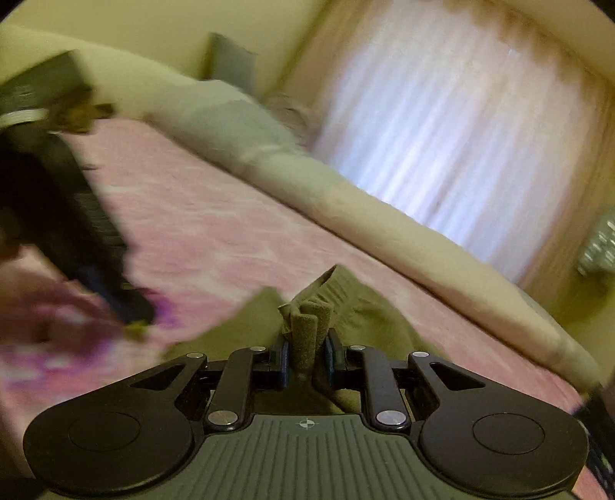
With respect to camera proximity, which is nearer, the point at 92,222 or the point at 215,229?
the point at 92,222

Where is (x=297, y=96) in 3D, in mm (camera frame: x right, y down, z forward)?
(-81, -1268, 1864)

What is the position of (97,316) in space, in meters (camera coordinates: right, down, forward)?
(-0.153, 0.036, 0.162)

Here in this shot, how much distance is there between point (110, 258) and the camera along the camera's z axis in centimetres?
12.9

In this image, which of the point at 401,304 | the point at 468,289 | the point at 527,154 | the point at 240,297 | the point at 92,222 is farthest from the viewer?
the point at 527,154

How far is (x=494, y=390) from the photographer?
5.9 centimetres

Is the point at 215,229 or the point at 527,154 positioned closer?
the point at 215,229

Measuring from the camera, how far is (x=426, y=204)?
5.798 feet

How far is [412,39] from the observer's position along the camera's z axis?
151.0 cm

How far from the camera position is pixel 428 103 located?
1609 mm

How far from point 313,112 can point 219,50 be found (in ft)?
2.787

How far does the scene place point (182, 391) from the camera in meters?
0.065

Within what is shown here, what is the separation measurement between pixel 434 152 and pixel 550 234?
1.031 metres

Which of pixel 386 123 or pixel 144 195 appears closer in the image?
pixel 144 195

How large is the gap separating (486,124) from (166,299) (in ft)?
6.919

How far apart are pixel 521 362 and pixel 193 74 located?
6.123ft

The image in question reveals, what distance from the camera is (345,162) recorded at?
6.157 feet

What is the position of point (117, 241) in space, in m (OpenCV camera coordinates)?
(-0.104, -0.013, 0.130)

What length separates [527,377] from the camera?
484 millimetres

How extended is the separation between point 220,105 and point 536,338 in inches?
51.63

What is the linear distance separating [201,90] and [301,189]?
676 millimetres

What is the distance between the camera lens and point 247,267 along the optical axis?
1.156 feet

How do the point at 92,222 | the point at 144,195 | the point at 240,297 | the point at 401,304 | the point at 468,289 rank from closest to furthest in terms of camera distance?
1. the point at 92,222
2. the point at 240,297
3. the point at 144,195
4. the point at 401,304
5. the point at 468,289
